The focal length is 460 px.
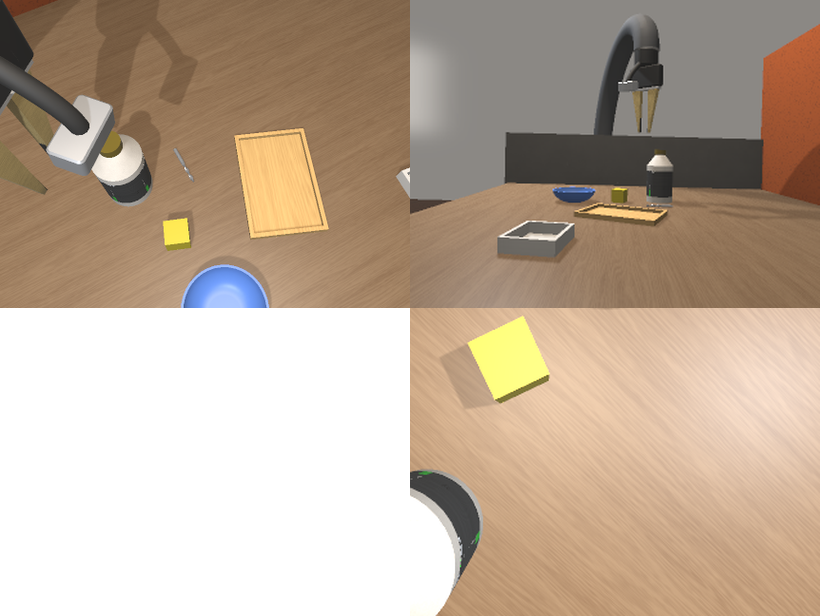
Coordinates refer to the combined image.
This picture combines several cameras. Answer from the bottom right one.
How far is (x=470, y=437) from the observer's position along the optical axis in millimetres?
275

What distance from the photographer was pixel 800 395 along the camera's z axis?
30.6cm

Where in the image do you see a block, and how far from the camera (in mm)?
[510,361], 245 mm

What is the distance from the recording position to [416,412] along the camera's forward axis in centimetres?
27.0

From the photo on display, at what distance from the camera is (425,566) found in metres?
0.173
